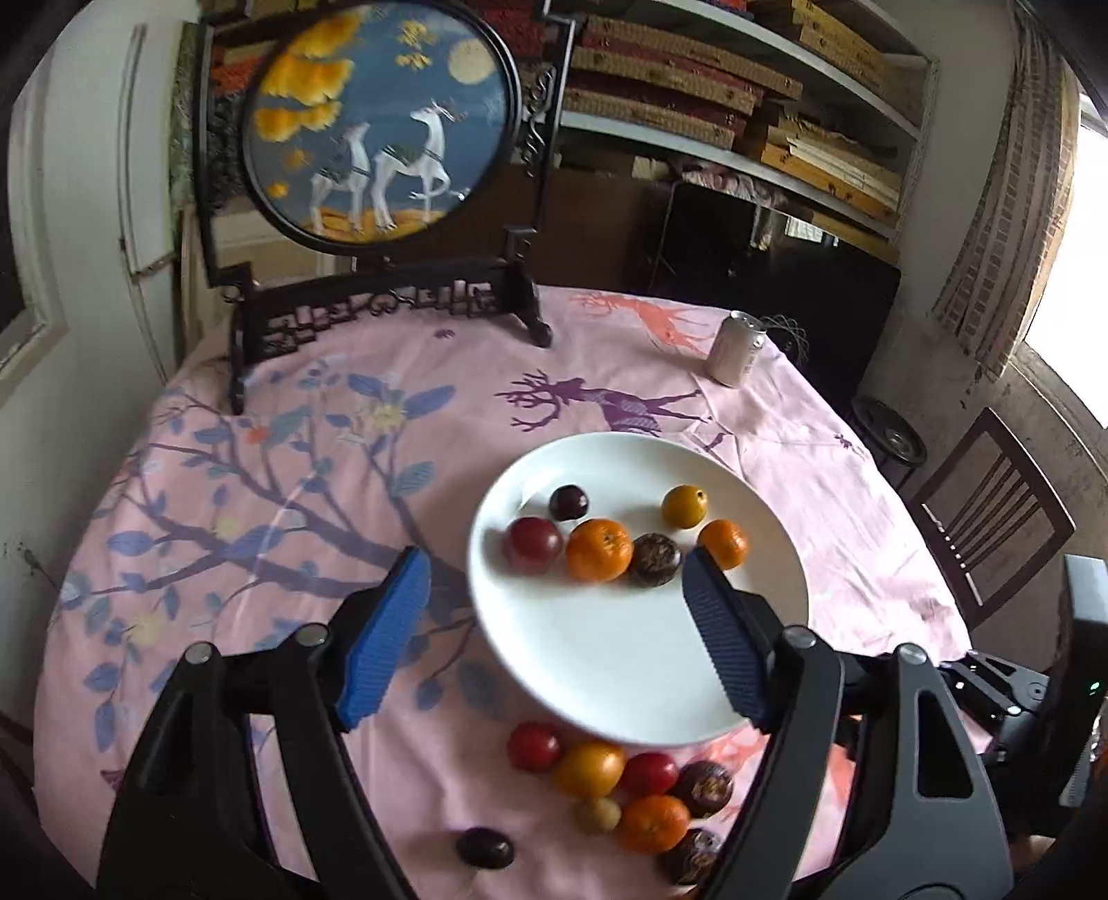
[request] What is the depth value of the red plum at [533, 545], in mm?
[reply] Looks like 265 millimeters.
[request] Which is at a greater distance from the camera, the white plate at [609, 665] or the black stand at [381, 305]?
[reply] The black stand, by depth.
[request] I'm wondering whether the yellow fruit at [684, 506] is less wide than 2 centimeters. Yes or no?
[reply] No.
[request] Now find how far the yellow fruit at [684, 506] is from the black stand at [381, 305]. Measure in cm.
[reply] Somewhere around 39.7 centimeters.
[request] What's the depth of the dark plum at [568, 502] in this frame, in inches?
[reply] Looks like 12.0 inches.
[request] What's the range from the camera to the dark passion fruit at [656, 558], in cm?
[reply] Somewhere near 28.1 centimeters.
